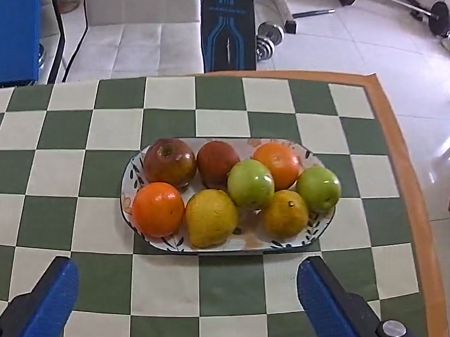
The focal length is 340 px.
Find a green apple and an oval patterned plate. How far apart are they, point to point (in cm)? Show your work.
Green apple: at (248, 183), depth ~ 35.8 cm
Oval patterned plate: at (248, 240), depth ~ 38.8 cm
Offset across the image ~ 6.9 cm
Depth offset = 38.8 - 35.8 = 3.0 cm
Total distance = sqrt(offset across the image**2 + depth offset**2) = sqrt(6.9**2 + 3.0**2) = 7.5 cm
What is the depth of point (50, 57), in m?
0.995
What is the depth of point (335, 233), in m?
0.409
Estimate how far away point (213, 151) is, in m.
0.401
